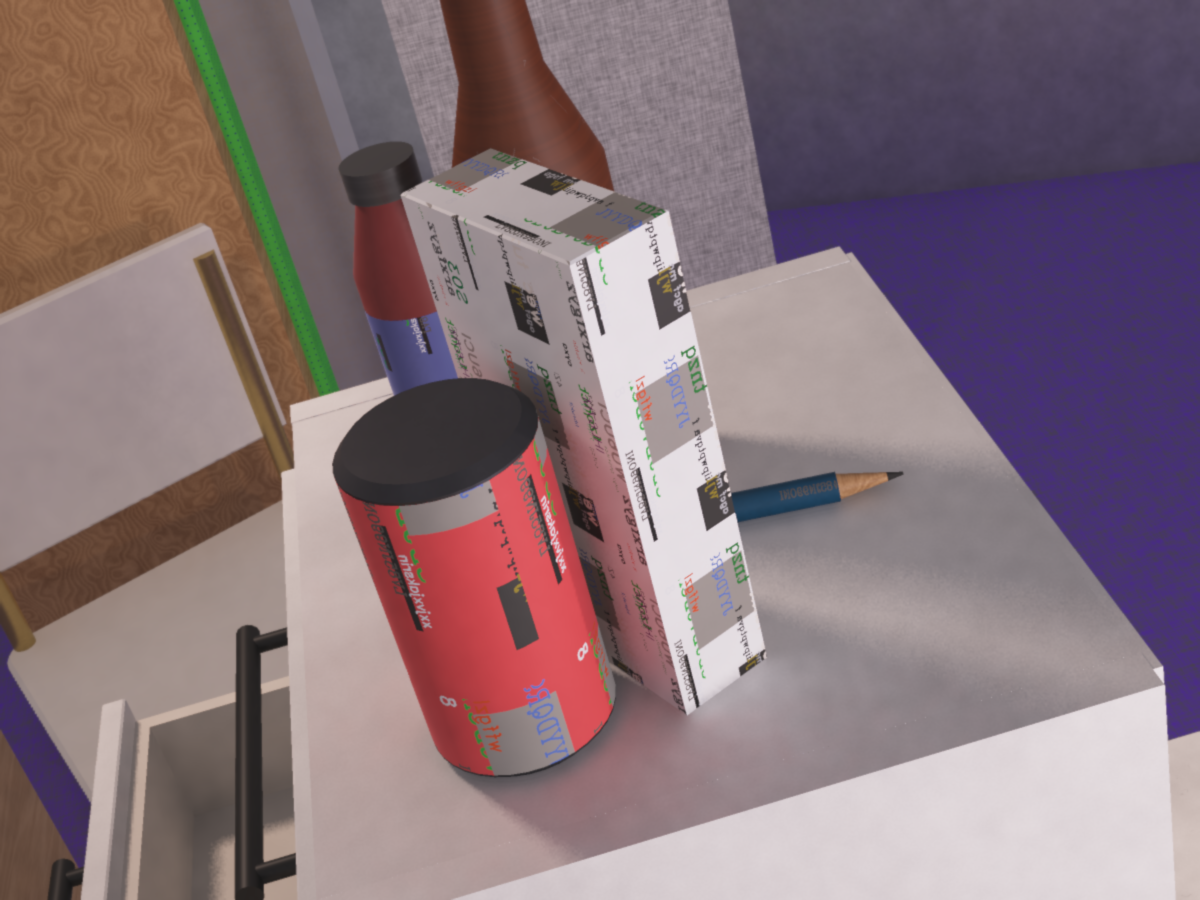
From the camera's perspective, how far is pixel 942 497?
2.086 ft

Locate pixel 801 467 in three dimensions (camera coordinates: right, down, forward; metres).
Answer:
(0.081, 0.007, 0.672)

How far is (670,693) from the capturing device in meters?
0.57

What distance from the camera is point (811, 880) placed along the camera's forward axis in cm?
54.6

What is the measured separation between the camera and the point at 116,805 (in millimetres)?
783

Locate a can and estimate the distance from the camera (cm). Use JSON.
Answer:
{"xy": [478, 574], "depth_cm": 51.0}

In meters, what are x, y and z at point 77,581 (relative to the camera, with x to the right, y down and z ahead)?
(-0.734, 0.185, 2.356)

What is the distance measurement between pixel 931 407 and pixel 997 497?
0.07 metres

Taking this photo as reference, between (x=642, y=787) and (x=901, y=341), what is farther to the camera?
(x=901, y=341)

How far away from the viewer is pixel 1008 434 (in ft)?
8.98

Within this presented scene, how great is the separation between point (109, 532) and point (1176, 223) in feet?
6.69

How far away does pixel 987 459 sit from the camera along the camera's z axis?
2.130 ft

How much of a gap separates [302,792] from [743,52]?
2.98m

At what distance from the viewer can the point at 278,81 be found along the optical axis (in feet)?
9.14

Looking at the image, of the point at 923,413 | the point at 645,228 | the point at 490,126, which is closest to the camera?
the point at 645,228

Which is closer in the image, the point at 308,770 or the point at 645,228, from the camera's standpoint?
the point at 645,228

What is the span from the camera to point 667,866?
53.1cm

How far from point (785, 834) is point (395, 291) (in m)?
0.26
